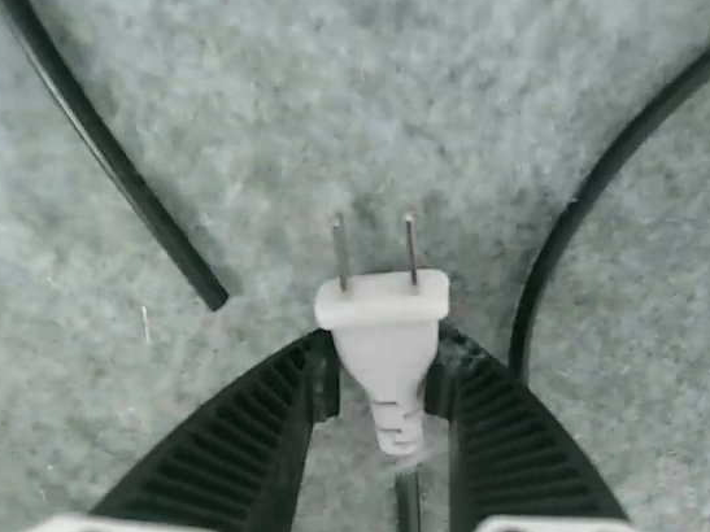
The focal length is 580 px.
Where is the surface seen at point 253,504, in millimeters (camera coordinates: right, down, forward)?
(-15, 34, 87)

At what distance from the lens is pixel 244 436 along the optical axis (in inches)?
3.82

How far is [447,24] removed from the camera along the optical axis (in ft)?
0.324

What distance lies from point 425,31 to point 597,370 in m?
0.080

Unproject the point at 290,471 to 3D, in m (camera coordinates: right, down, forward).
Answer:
(-0.011, 0.035, 0.102)

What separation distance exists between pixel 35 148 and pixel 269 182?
0.135 ft

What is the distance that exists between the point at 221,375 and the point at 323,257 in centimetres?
3.5

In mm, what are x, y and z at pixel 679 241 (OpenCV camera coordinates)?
(65, -5, 114)

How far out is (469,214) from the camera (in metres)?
0.112

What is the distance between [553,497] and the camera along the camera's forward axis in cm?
8.4

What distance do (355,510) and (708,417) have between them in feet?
0.277

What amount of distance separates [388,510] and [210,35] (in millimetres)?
111

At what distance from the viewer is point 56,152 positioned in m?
0.108

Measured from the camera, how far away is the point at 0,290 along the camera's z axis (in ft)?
0.387

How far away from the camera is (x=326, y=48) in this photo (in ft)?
0.330

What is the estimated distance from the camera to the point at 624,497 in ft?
0.461

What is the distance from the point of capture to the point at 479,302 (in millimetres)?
119

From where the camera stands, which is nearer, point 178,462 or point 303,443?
point 178,462

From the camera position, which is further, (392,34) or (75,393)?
(75,393)

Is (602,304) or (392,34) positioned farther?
(602,304)
